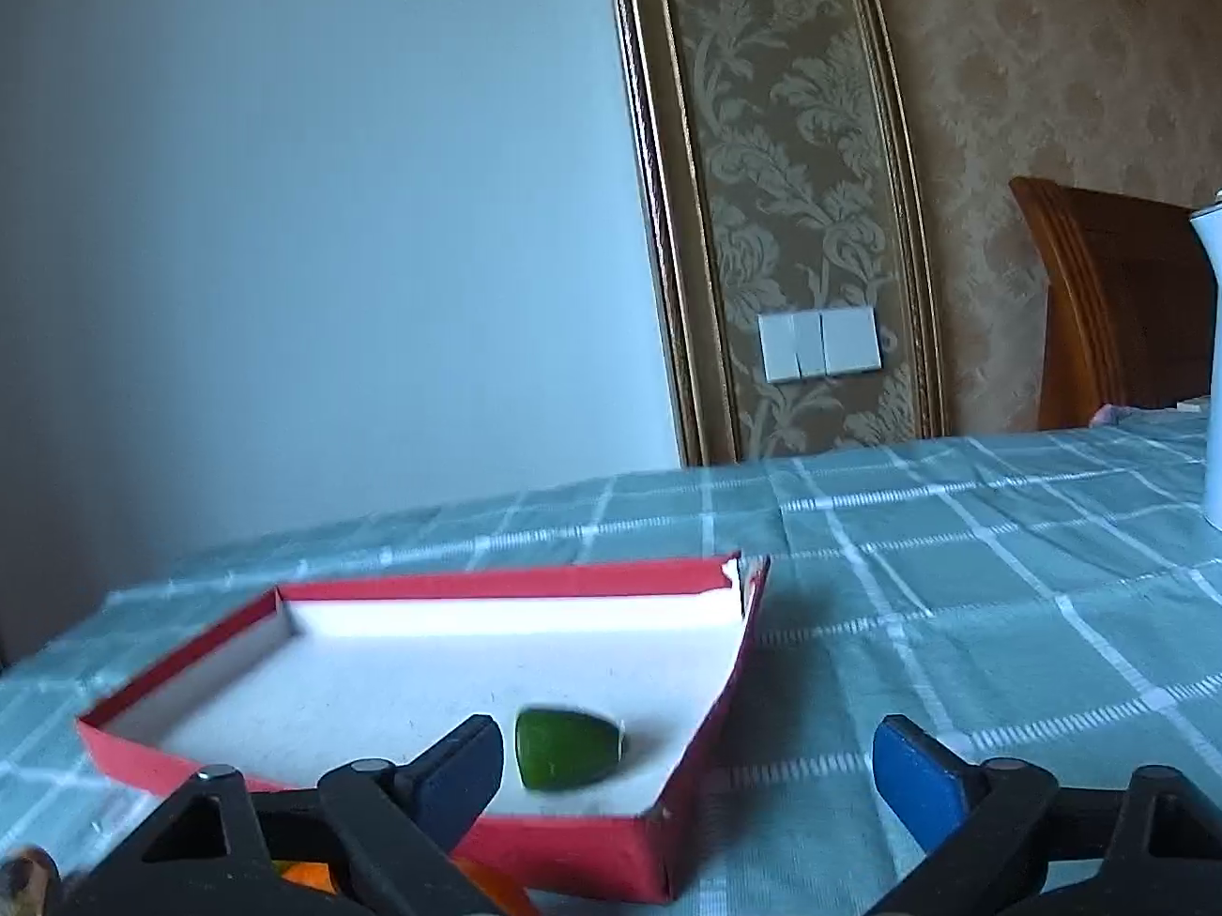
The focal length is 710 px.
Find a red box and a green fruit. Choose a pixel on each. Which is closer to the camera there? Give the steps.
Red box: pixel (308, 679), depth ≈ 34.9 cm
Green fruit: pixel (563, 747), depth ≈ 23.8 cm
Compare the depths: 23.8 < 34.9
Answer: green fruit
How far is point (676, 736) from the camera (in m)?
0.27
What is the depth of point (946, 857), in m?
0.07
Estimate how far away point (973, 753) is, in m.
0.23
